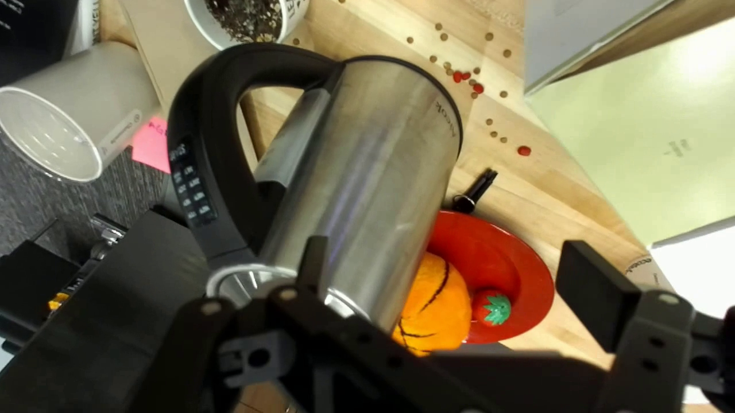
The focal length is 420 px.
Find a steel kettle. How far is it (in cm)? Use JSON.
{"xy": [345, 184], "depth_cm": 27.8}
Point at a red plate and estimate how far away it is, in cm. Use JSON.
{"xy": [498, 264], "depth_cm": 48.1}
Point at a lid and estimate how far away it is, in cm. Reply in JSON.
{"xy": [49, 139], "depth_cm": 38.1}
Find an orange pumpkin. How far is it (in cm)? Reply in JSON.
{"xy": [432, 328], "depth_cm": 44.8}
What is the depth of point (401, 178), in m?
0.30
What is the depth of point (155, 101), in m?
0.43
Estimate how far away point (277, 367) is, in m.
0.11
